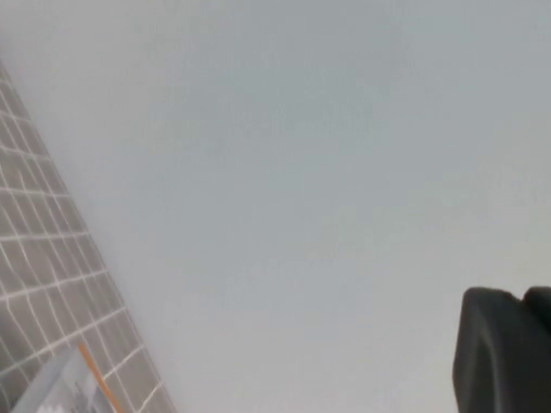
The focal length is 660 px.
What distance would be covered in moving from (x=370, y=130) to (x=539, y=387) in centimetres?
57.4

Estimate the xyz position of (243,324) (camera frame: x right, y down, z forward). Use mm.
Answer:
(-33, 123, 686)

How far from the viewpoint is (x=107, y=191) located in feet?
2.272

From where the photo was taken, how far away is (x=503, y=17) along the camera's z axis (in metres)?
0.610

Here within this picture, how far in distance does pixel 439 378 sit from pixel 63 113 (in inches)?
18.50

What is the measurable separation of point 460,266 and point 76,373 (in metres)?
0.383

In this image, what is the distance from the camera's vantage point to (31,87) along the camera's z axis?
0.692 meters

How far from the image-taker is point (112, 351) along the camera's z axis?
0.627 m

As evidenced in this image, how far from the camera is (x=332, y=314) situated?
2.199 feet

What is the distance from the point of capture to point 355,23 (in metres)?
0.630

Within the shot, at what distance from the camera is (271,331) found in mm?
682

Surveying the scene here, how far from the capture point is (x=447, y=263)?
25.48 inches

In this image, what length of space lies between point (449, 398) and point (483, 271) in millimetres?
132

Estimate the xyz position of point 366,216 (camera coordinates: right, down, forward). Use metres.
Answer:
(0.090, 0.010, 0.652)

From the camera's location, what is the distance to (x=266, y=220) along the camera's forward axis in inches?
26.29

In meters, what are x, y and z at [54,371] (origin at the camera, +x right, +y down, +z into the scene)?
(-0.133, 0.100, 0.402)

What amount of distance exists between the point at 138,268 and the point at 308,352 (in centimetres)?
19.8
